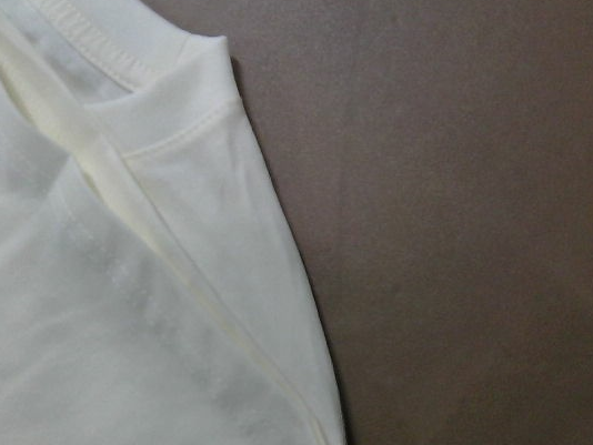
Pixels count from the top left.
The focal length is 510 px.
Operator: Distance from camera to pixel [59, 324] minus distance to pixel [429, 388]: what is it?
Robot: 2.3 cm
Operator: Please verify whether the lens is less than 38 cm from pixel [473, 151]. Yes or no?
Robot: Yes
Operator: Report the point-to-point distance between pixel [519, 22] and pixel [287, 251].
Robot: 10.2 cm
Operator: What's the 3D distance pixel [403, 199] to pixel [183, 183]?
Robot: 7.1 cm
Operator: Let me know the depth of pixel [519, 22].
Robot: 15.8 cm
Operator: I need to know if pixel [183, 183] is closer than 10 cm to the camera. Yes or no?
Robot: No
